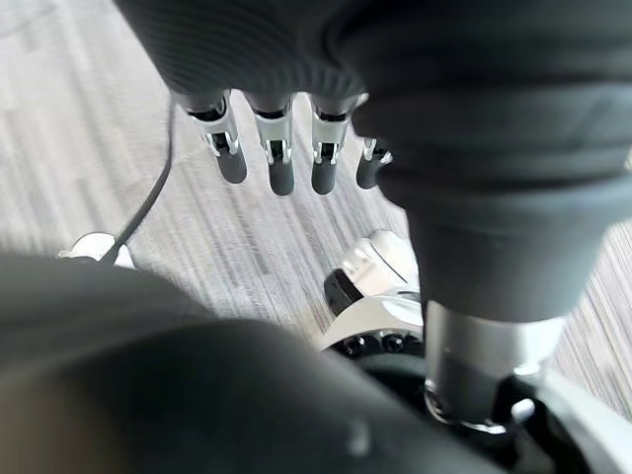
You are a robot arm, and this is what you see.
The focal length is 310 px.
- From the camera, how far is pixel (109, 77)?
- Somewhere near 629 millimetres.
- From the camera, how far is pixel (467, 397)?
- Somewhere near 96 millimetres.
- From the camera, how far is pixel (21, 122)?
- Somewhere near 639 millimetres.
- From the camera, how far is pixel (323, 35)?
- Somewhere near 66 millimetres.
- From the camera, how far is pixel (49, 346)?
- Somewhere near 86 millimetres.
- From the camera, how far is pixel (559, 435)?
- Somewhere near 97 millimetres.
